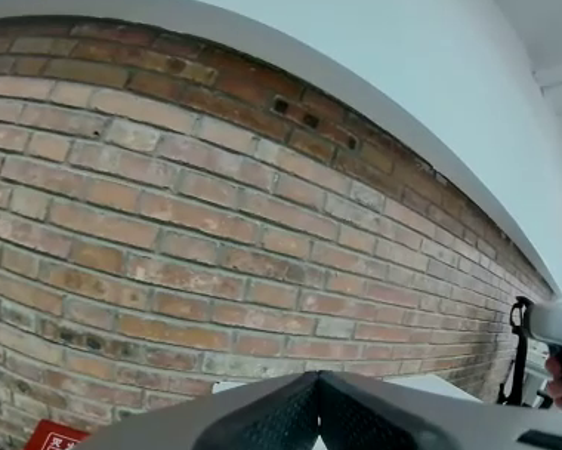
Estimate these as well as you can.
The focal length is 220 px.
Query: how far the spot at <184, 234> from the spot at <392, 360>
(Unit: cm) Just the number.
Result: 67.7
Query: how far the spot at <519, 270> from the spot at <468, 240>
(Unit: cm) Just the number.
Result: 77.9
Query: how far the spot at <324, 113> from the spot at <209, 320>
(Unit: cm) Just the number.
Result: 53.1
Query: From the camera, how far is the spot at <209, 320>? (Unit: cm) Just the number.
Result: 42.0
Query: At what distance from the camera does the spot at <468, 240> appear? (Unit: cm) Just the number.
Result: 68.6
